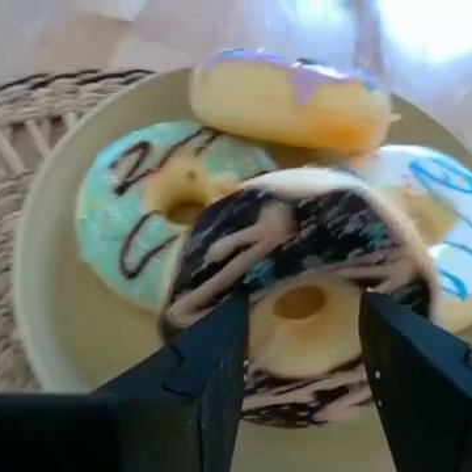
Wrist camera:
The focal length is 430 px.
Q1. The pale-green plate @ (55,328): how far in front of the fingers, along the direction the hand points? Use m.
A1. 0.028 m.

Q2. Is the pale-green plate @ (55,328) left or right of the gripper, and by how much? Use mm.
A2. Left: 82 mm.

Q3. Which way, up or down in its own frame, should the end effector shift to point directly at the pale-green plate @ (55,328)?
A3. Down.

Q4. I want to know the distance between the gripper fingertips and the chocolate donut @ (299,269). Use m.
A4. 0.012 m.

